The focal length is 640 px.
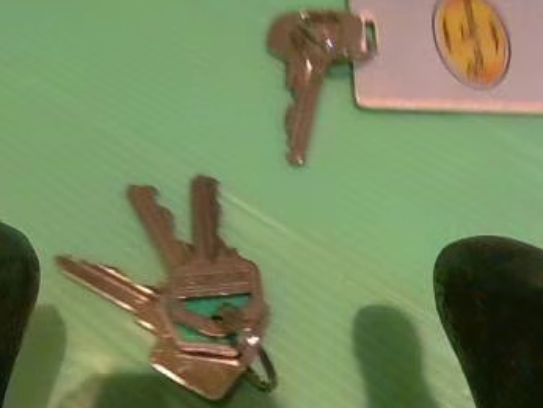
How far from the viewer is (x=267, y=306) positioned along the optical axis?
0.511ft

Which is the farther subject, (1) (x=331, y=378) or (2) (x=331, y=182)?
(2) (x=331, y=182)

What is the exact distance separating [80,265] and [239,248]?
0.135 feet

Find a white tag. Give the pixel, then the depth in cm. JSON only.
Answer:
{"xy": [499, 44], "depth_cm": 20.2}

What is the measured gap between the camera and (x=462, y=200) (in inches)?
6.91

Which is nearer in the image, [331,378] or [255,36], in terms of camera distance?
[331,378]

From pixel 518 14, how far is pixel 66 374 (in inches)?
6.75

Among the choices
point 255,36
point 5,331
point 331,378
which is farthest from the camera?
point 255,36

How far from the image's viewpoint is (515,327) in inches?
3.33

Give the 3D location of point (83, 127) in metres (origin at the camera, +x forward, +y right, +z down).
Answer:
(0.185, -0.056, -0.023)

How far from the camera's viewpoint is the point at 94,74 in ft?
0.64

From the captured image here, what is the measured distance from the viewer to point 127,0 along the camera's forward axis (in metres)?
0.21

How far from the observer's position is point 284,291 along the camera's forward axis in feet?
0.52

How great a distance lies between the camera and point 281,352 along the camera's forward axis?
0.498 ft

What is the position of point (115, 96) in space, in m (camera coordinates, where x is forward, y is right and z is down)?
(0.191, -0.048, -0.033)

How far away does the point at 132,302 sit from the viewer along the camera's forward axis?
154mm

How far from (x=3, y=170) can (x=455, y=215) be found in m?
0.13

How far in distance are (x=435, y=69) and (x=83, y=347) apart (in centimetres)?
12.8
